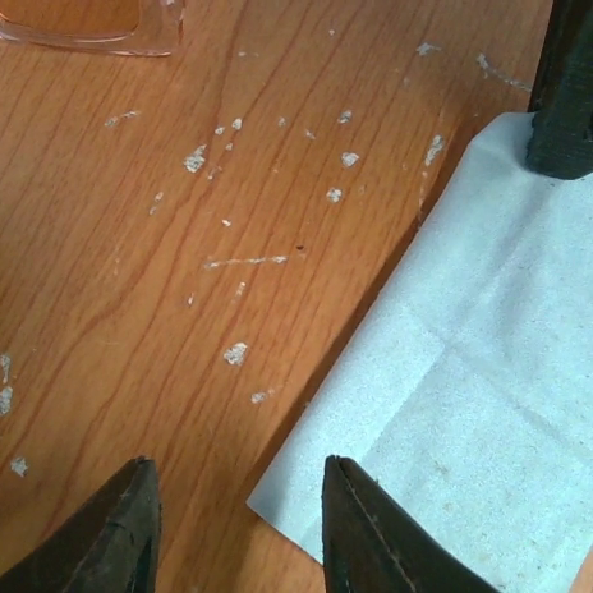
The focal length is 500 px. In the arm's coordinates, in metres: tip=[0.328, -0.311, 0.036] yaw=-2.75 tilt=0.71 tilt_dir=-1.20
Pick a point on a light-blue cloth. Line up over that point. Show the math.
Light-blue cloth: pixel (486, 390)
Spot straight below the gripper: (238, 482)
Offset right in the picture ≈ 0.062 m
Offset up in the picture ≈ 0.022 m
Picture right, in the arm's axes = (cos(yaw), sin(yaw)) = (cos(-2.75), sin(-2.75)) = (-0.924, -0.382)
Picture up, in the arm's axes = (-sin(yaw), cos(yaw)) = (0.382, -0.924)
Move = offset right * picture right + offset up * picture up = 0.062 * (-0.924, -0.382) + 0.022 * (0.382, -0.924) = (-0.049, -0.044) m
Goal = tip + move = (0.328, -0.311) + (-0.049, -0.044) = (0.279, -0.355) m
Distance to move = sqrt((-0.049)^2 + (-0.044)^2) = 0.066 m
Lined up to begin with (within 0.02 m)? 0.066 >= 0.02, so no
